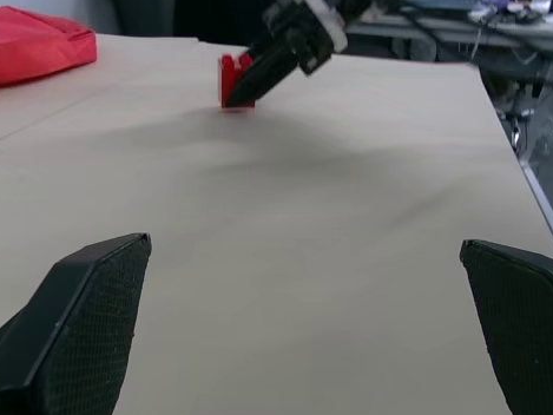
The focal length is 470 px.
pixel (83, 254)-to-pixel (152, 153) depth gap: 294mm
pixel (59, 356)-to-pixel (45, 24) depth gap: 565mm
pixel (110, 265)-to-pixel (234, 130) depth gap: 338mm
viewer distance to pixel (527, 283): 78mm
